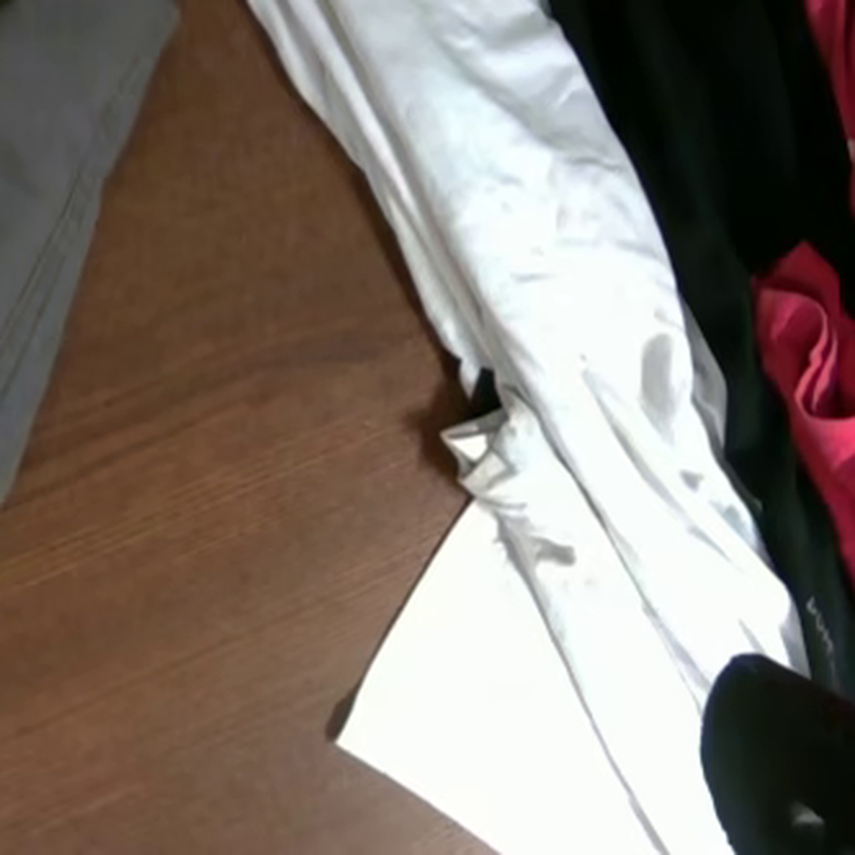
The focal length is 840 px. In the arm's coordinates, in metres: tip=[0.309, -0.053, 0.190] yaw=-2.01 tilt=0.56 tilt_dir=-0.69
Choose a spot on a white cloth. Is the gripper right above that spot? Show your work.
White cloth: pixel (423, 52)
Spot straight below the gripper: (232, 552)
Offset right in the image ≈ 0.060 m
Offset up in the image ≈ 0.169 m
Image right, in the arm's axes = (cos(yaw), sin(yaw)) = (cos(-2.01), sin(-2.01)) = (-0.425, -0.905)
Image up, in the arm's axes = (-sin(yaw), cos(yaw)) = (0.905, -0.425)
Move = offset right · image right + offset up · image up = 0.060 · (-0.425, -0.905) + 0.169 · (0.905, -0.425) = (0.127, -0.126) m
New position = tip + move = (0.309, -0.053) + (0.127, -0.126) = (0.436, -0.179) m
Length of the move = √(0.127² + (-0.126)²) = 0.179 m
Lined up (within 0.02 m)? 0.179 ≥ 0.02, so no
